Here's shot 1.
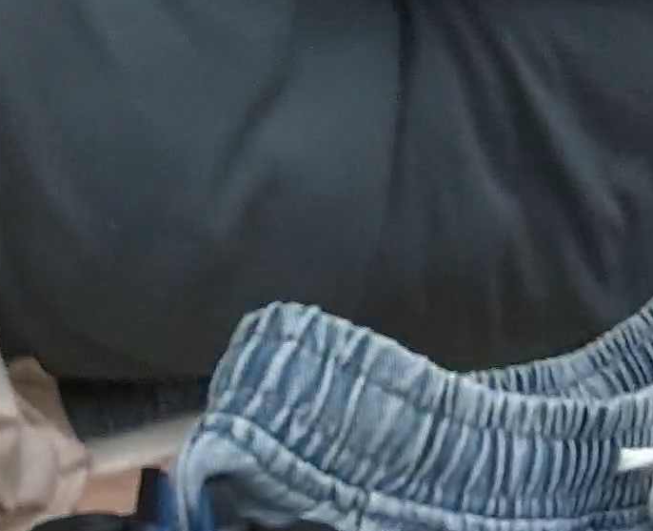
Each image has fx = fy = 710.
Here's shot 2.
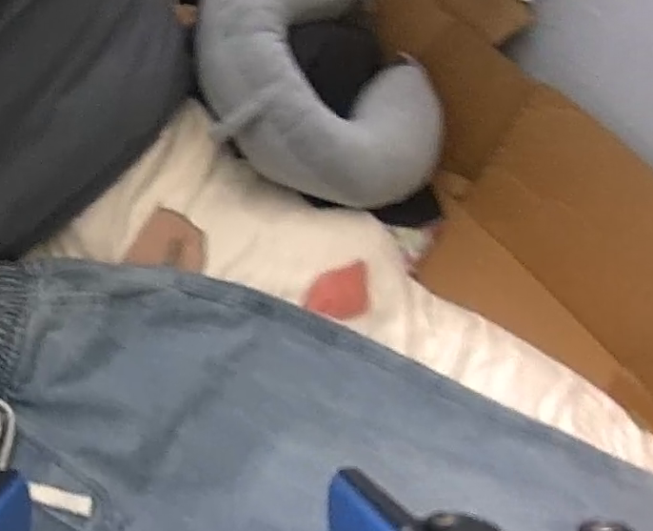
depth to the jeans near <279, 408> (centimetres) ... 57.6
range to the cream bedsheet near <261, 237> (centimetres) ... 63.3
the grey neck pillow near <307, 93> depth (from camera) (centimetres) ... 62.2
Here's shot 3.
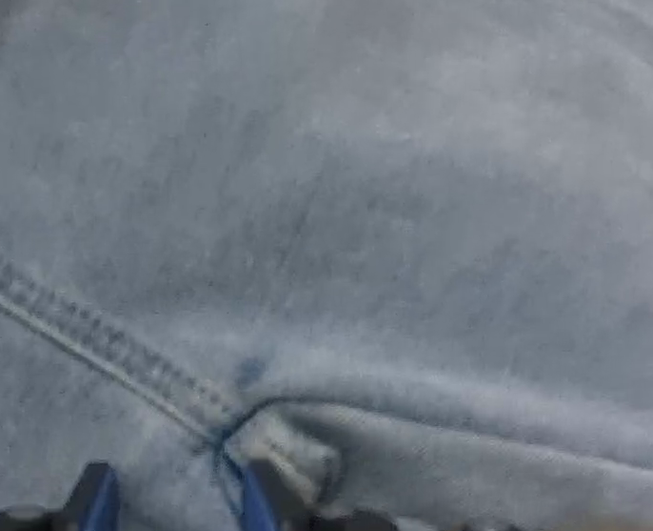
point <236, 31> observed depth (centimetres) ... 20.4
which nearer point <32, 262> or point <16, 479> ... point <16, 479>
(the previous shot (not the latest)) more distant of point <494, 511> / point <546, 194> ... point <546, 194>
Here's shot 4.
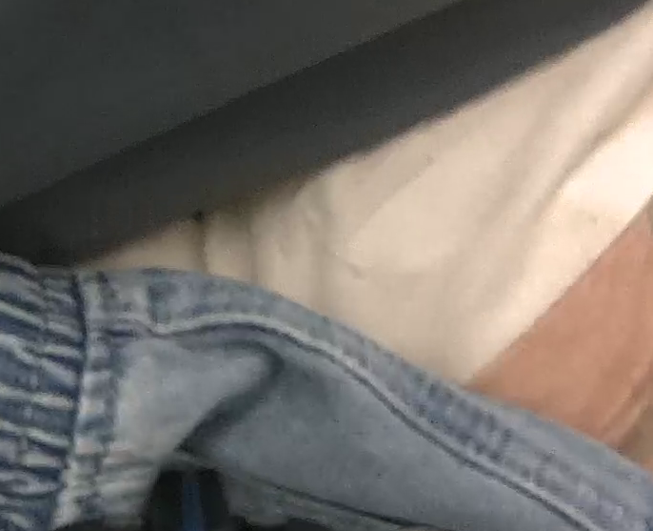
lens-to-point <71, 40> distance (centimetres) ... 10.5
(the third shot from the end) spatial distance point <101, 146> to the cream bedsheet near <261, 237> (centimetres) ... 16.3
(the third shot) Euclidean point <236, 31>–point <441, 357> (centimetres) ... 11.2
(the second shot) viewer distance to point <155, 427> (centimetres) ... 52.3
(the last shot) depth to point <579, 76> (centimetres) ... 19.0
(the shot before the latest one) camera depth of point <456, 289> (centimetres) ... 19.2
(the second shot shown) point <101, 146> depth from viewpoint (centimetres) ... 56.6
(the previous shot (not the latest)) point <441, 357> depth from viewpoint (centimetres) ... 18.3
